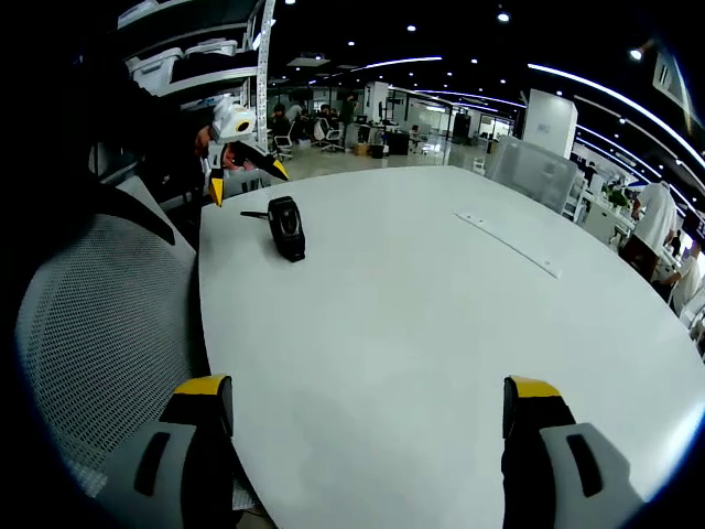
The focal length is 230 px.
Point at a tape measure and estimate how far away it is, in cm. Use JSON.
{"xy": [286, 228], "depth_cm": 34.8}
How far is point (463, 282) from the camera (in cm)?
34.7
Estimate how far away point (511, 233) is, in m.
0.511
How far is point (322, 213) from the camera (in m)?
0.516
